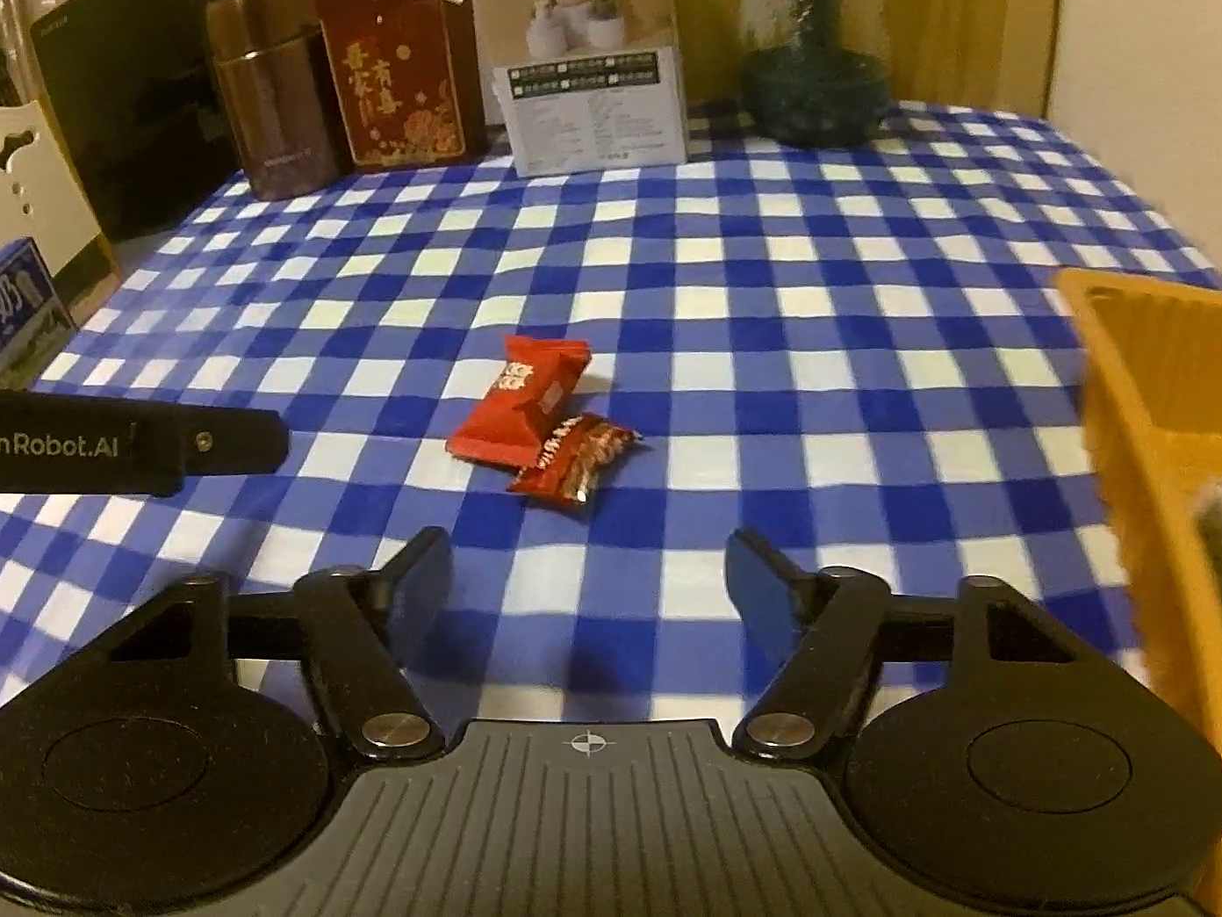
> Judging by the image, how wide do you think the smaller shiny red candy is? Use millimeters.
approx. 27 millimetres
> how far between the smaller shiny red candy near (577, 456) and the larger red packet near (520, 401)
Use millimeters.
approx. 34 millimetres
